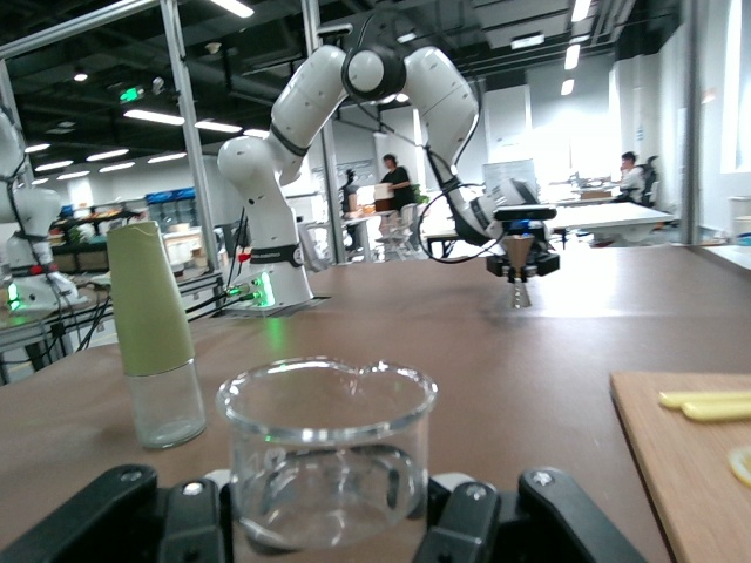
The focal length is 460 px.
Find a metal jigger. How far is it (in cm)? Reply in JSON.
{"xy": [518, 245], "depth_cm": 83.5}
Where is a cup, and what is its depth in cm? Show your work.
Pixel: (330, 434)
Edges: (232, 460), (426, 460)
Apparent size = 426 - 232 = 194 px
Physical size ≈ 5.1 cm
Distance = focal length * physical size / apparent size = 460 * 5.1 / 194 = 12.1 cm
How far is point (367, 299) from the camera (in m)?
1.093
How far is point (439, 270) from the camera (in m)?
1.390
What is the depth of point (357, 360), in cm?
68.0
